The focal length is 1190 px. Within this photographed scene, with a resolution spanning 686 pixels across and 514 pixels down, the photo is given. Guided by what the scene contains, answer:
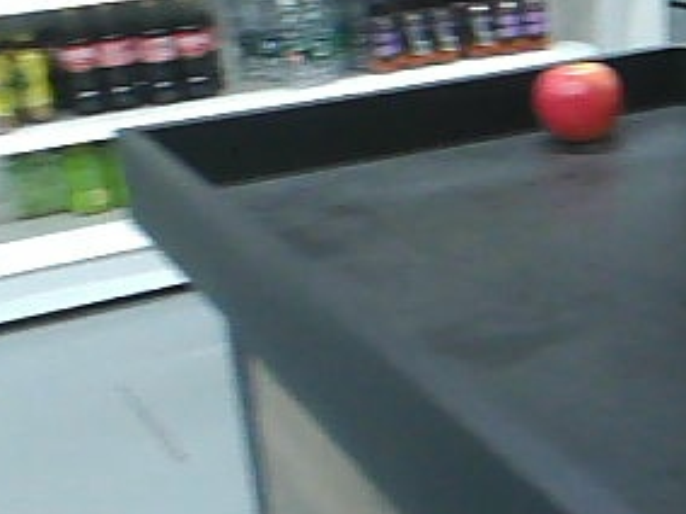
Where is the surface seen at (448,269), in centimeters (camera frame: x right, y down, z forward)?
(8.8, 1.1, 100.4)

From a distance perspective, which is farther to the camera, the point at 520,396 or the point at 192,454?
the point at 192,454

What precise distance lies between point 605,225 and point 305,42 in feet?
6.875

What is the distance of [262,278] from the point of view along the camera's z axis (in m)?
0.889

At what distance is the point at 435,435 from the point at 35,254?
2390 mm

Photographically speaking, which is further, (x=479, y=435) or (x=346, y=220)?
(x=346, y=220)

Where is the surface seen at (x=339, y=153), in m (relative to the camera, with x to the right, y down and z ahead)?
(-0.004, -0.115, 1.346)

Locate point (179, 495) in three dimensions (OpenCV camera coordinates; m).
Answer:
(-0.276, 0.409, 2.051)

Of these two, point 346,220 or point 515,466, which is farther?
point 346,220

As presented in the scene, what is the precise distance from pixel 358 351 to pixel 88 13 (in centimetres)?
248.7

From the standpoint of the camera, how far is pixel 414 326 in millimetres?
893

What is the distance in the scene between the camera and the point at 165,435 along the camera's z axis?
2.271m

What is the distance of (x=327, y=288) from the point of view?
797mm

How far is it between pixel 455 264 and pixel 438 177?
0.268m

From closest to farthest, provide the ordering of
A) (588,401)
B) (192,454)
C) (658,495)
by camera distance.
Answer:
(658,495), (588,401), (192,454)

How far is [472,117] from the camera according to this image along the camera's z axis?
1402mm

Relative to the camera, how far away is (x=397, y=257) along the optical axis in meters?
1.047

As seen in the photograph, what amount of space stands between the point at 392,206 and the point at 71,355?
1.654m

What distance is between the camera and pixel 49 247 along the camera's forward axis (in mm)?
2933

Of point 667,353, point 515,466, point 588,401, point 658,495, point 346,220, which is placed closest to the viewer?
point 515,466

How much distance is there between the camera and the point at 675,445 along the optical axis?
26.98 inches

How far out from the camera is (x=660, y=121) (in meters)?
1.424

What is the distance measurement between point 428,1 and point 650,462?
8.800ft
